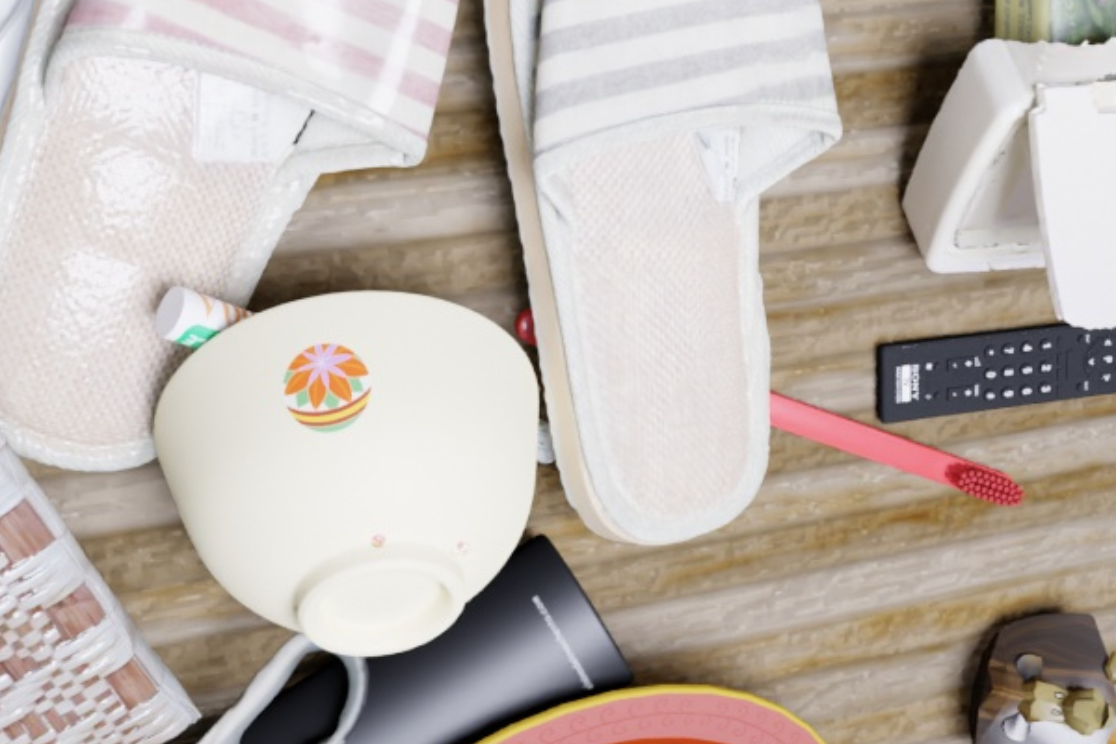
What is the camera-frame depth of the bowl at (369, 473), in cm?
51.8
